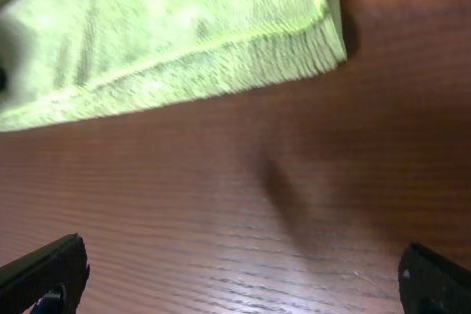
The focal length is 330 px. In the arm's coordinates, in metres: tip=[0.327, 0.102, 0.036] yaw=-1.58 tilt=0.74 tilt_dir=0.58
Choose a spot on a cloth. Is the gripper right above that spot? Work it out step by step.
Cloth: pixel (115, 42)
Spot straight below the gripper: (293, 246)
Gap right in the image ~ -0.096 m
Gap up in the image ~ 0.107 m
Image right, in the arm's axes = (cos(yaw), sin(yaw)) = (cos(-1.58), sin(-1.58)) = (-0.009, -1.000)
Image up, in the arm's axes = (-sin(yaw), cos(yaw)) = (1.000, -0.009)
Move = gap right * image right + gap up * image up = -0.096 * (-0.009, -1.000) + 0.107 * (1.000, -0.009) = (0.108, 0.095) m
Target = tip + move = (0.327, 0.102) + (0.108, 0.095) = (0.435, 0.197) m
Length of the move = sqrt(0.108**2 + 0.095**2) = 0.144 m
Lined up (within 0.02 m)? 0.144 >= 0.02, so no
